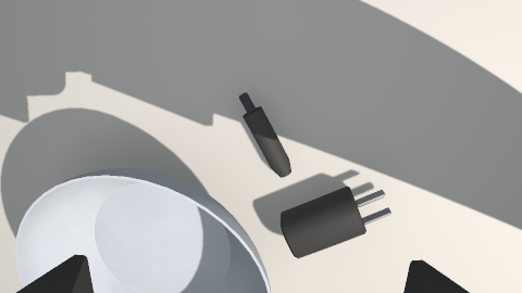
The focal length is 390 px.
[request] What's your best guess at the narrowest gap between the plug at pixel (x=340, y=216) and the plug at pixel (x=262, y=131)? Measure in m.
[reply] 0.021
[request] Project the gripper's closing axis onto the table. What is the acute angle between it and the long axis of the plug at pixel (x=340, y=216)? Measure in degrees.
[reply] 26
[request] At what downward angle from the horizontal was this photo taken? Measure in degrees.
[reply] 71
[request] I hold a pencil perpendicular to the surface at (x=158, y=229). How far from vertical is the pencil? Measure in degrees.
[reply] 0
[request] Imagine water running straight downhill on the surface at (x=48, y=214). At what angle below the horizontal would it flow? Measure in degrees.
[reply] 68
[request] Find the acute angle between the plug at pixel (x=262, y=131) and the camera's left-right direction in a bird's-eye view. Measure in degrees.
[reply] 62
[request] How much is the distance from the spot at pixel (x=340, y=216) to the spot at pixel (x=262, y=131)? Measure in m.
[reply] 0.063
